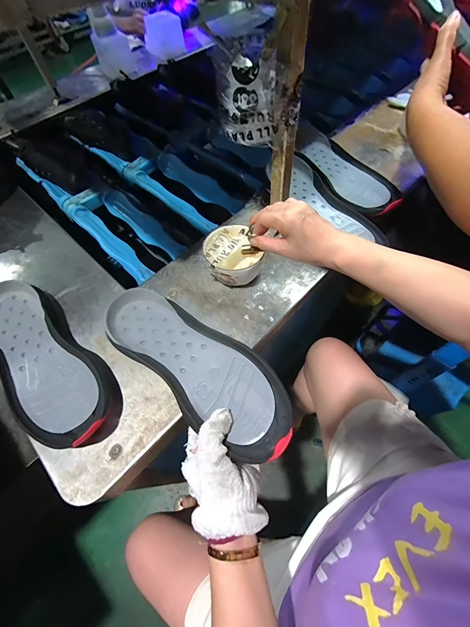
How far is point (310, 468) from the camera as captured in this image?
91.8 centimetres

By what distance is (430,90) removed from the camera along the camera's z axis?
384 mm

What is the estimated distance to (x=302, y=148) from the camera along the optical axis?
25.55 inches

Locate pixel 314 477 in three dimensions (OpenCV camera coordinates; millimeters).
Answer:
(266, 547, 905)

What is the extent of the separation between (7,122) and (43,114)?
130 mm

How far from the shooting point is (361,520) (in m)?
0.271

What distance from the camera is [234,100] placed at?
1.198ft

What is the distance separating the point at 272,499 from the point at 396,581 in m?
0.774

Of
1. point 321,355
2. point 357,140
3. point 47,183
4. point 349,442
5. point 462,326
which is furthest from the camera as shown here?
point 47,183

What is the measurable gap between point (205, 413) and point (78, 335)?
0.274 meters

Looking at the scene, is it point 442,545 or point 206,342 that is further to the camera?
point 206,342

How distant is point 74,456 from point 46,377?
123 millimetres

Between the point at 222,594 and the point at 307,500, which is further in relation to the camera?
the point at 307,500

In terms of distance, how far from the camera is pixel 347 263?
34.1 centimetres

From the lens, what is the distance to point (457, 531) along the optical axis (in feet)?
0.678

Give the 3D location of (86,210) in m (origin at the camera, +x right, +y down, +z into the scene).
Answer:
(-0.397, -0.273, 0.720)

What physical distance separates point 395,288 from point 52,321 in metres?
0.510

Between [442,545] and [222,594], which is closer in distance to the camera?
[442,545]

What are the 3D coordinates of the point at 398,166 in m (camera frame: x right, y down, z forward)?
(0.372, -0.333, 0.613)

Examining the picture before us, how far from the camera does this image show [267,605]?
0.256m

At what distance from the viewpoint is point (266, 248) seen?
0.381 m

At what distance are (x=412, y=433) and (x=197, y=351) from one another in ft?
1.200

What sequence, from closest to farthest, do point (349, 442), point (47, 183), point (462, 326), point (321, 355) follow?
point (462, 326) → point (349, 442) → point (321, 355) → point (47, 183)
